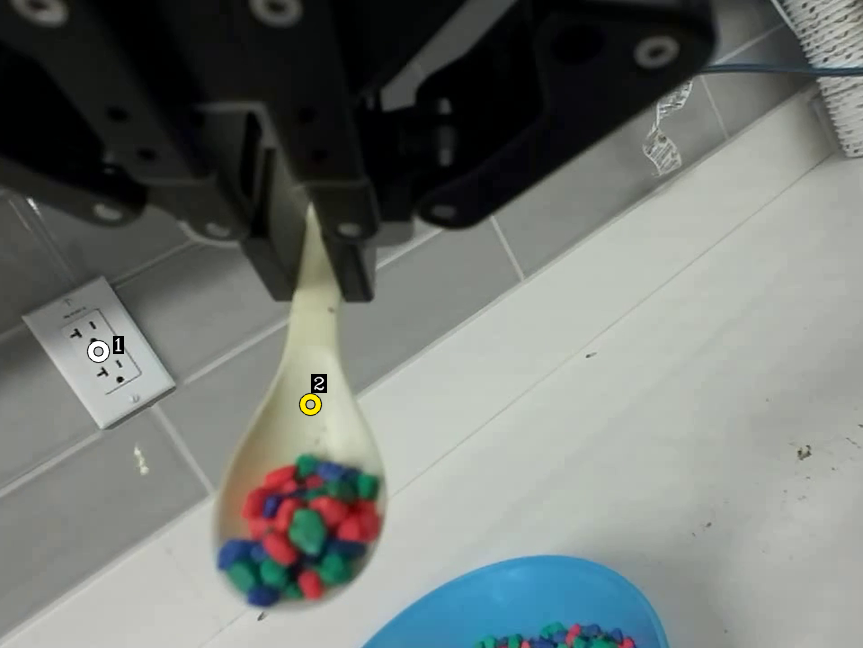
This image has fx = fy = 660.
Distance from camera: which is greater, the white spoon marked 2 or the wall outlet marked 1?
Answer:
The wall outlet.
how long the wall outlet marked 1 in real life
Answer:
113 millimeters.
